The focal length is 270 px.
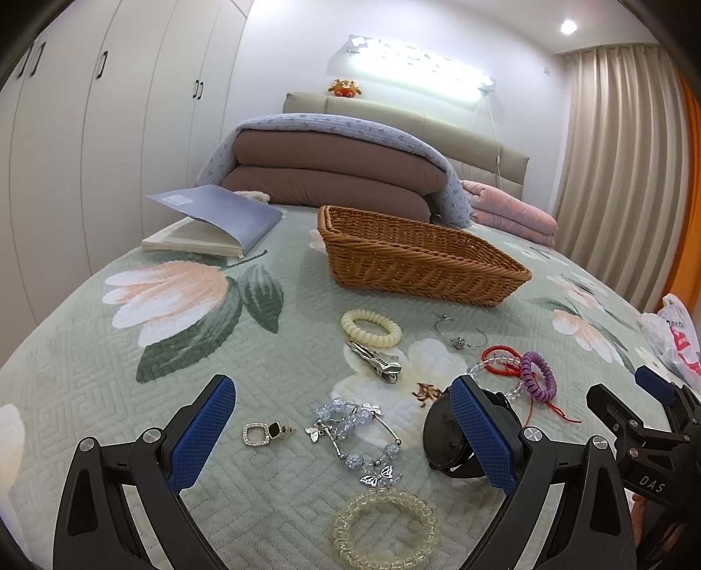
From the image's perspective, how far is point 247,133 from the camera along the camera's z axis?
0.604m

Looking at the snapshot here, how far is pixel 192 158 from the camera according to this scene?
1364 millimetres

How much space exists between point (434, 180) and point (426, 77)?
1.560 meters

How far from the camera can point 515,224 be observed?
1.262 m

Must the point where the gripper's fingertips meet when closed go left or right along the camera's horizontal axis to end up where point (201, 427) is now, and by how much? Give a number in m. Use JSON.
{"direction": "left", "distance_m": 0.048}

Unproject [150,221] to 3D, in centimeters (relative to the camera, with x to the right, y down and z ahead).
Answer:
(-102.4, -41.3, 110.9)

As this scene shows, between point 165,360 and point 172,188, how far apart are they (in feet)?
5.083

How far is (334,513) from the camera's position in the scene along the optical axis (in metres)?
0.102

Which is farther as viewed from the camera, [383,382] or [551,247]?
[551,247]

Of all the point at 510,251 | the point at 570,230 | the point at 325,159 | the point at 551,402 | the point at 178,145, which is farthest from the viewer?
the point at 570,230

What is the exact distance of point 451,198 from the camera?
30.83 inches

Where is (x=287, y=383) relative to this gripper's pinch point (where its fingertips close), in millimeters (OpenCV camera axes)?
(-39, 22, 43)

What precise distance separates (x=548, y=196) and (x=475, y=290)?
8.144 ft

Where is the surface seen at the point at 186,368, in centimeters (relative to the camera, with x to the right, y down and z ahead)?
(-11.2, 4.9, 16.4)

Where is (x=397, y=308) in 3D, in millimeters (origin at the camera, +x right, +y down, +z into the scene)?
(56, 10, 287)

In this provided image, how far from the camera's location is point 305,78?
148.2cm

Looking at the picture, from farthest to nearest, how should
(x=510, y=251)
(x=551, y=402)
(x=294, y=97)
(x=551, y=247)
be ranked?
(x=294, y=97) > (x=551, y=247) > (x=510, y=251) > (x=551, y=402)

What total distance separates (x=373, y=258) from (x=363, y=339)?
90 mm

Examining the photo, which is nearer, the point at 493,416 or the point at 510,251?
the point at 493,416

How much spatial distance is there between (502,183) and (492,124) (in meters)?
0.529

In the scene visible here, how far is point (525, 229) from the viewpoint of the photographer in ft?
4.153

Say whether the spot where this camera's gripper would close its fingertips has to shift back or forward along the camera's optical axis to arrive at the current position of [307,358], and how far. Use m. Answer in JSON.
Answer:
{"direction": "forward", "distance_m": 0.069}

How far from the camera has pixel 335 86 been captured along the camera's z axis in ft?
4.833

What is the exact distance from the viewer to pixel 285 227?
49.9 centimetres

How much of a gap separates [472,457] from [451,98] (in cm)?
230.3

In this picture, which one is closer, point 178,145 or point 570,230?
point 178,145

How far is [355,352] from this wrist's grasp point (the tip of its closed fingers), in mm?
85
